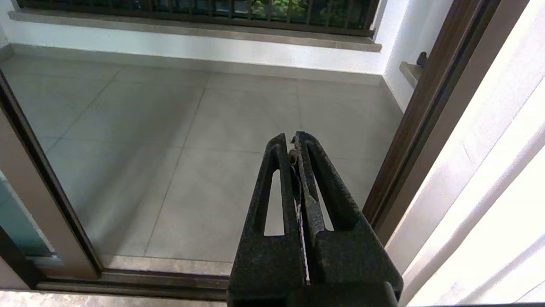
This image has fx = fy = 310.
**is the camera less than 220 millimeters away from the spot at pixel 500,112**
Nope.

**How far into the scene is the spot at pixel 501,99, counting from the camera?**
About 440 millimeters.

**How much distance separates the camera from the spot at pixel 509,78?**
About 425 millimeters.

**What depth would a depth sensor at the camera report for the spot at pixel 419,110?**
About 604 millimeters.

